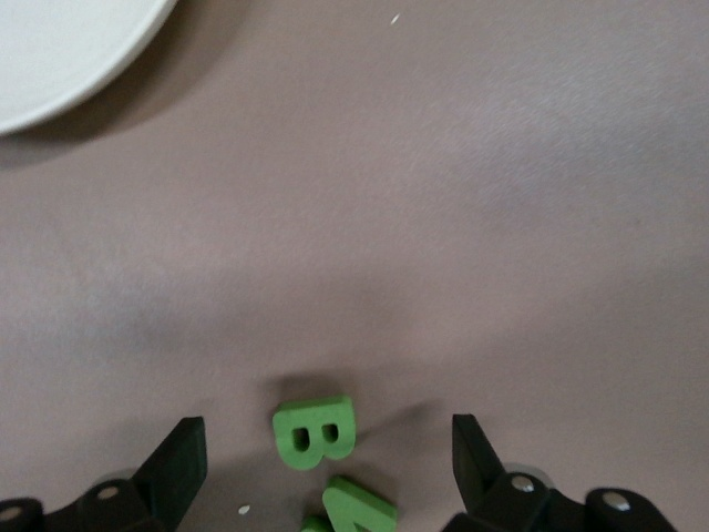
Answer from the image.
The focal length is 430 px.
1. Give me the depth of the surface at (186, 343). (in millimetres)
~175 mm.
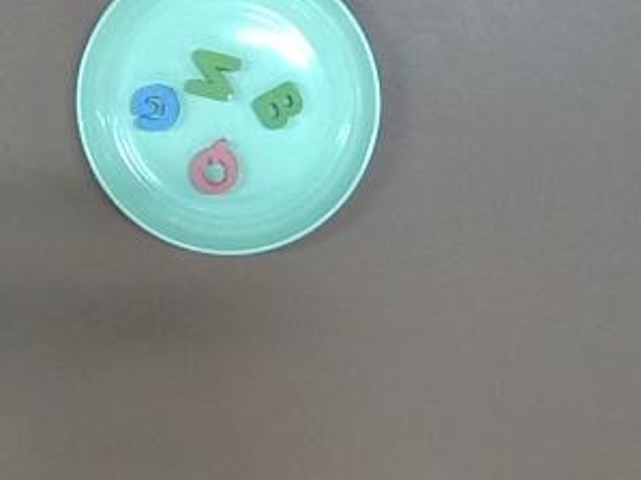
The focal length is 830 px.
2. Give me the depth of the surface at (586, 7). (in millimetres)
~558 mm.
